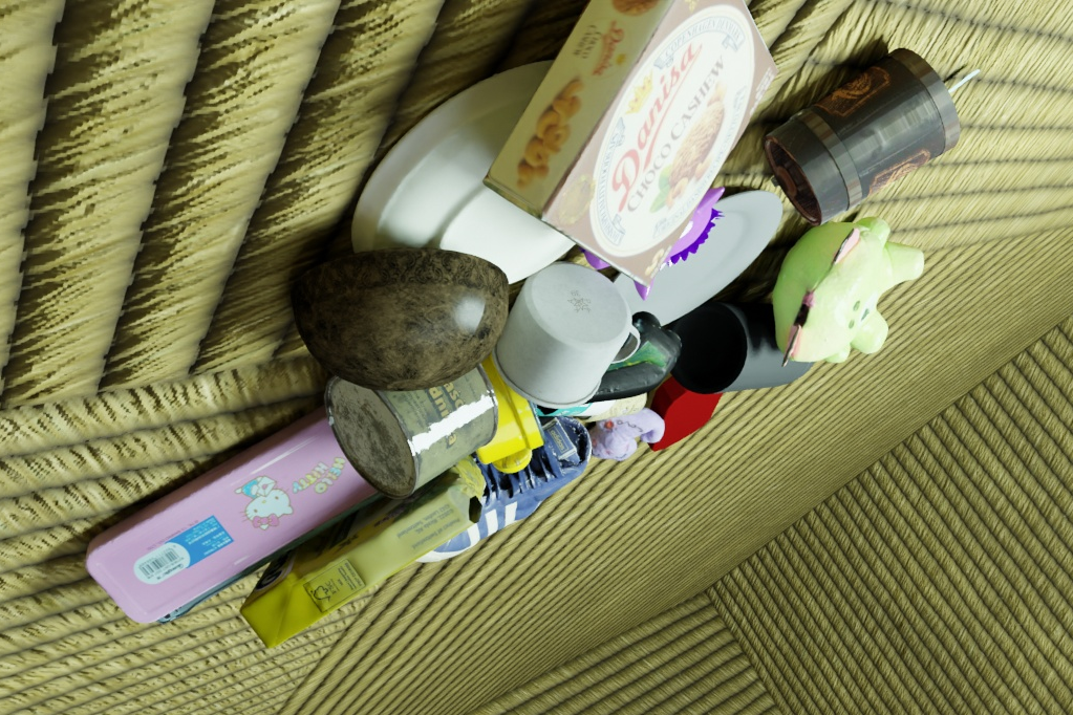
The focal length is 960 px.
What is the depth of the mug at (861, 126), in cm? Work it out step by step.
Endpoints: (782, 189), (945, 85)
True size ≈ 13.9 cm
Size in the image = √((945 − 782)² + (189 − 85)²) = 193 px
Distance from the camera = focal length × true size ÷ size in the image = 960 × 13.9 ÷ 193 = 69.1 cm
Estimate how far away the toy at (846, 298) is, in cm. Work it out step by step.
Endpoints: (778, 273), (922, 272)
True size ≈ 13.7 cm
Size in the image = √((922 − 778)² + (273 − 272)²) = 144 px
Distance from the camera = focal length × true size ÷ size in the image = 960 × 13.7 ÷ 144 = 91.3 cm
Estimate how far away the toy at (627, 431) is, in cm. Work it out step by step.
Endpoints: (592, 446), (664, 425)
True size ≈ 8.2 cm
Size in the image = √((664 − 592)² + (446 − 425)²) = 75 px
Distance from the camera = focal length × true size ÷ size in the image = 960 × 8.2 ÷ 75 = 105.0 cm
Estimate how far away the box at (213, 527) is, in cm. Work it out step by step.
Endpoints: (106, 592), (344, 452)
True size ≈ 20.1 cm
Size in the image = √((344 − 106)² + (592 − 452)²) = 276 px
Distance from the camera = focal length × true size ÷ size in the image = 960 × 20.1 ÷ 276 = 69.9 cm
